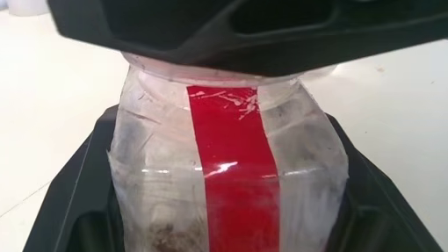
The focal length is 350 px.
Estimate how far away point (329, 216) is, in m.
0.060
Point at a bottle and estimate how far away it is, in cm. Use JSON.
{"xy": [226, 200], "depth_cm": 5.8}
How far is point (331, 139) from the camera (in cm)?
6.4
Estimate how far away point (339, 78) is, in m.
0.346
